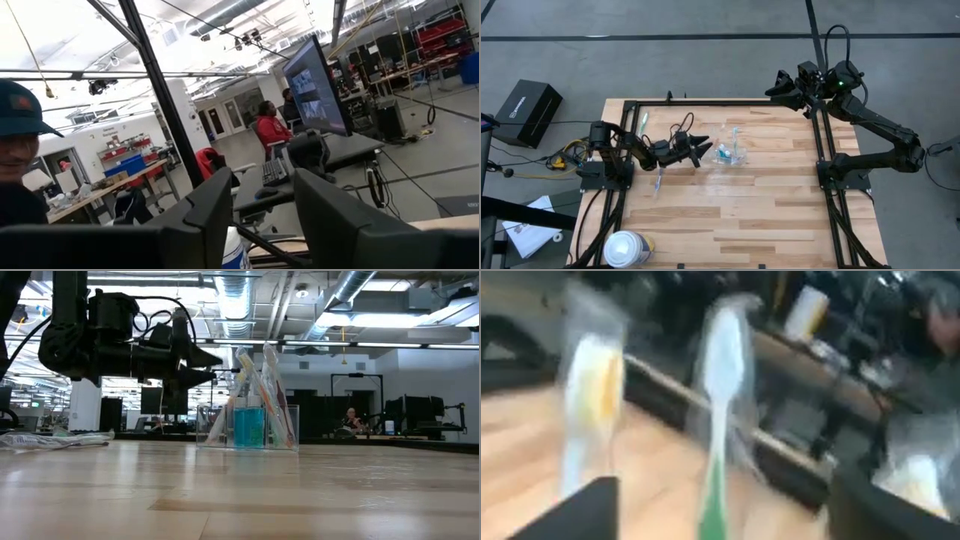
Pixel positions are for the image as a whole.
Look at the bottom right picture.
Give an estimate of the distance between the surface at x=500, y=518 and the surface at x=555, y=280. Reply in plain English.
Answer:
Around 497.6 cm.
how far behind the surface at x=485, y=379, depth-wise, is the surface at x=555, y=280? Reply in plain English.
Answer:
About 447.2 cm.
Checking: how far is the surface at x=482, y=356 from my camera right now? Reply in plain English.
Answer:
It's 54.1 cm away.
20 cm: is the surface at x=500, y=518 farther than that from the camera? Answer yes or no.
Answer:
yes
